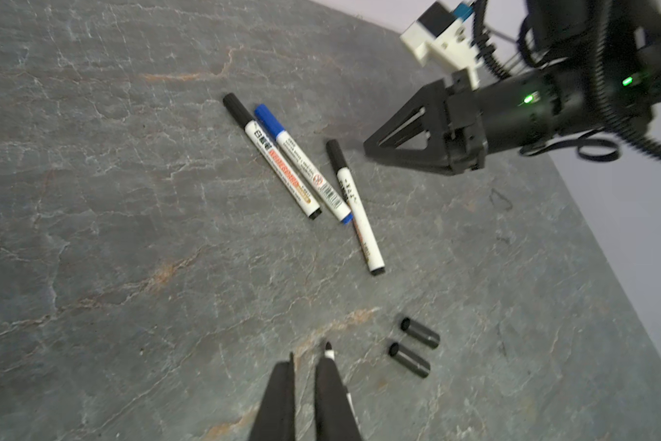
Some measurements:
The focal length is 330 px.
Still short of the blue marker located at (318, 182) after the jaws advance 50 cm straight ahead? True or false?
False
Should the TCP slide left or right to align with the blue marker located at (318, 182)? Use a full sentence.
To line up with the blue marker located at (318, 182), the gripper must shift right.
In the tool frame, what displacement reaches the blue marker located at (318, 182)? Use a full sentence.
Using the gripper's own axes, the move from the fingertips to the blue marker located at (318, 182) is 2.2 cm to the right, 4.6 cm down and 22.7 cm forward.
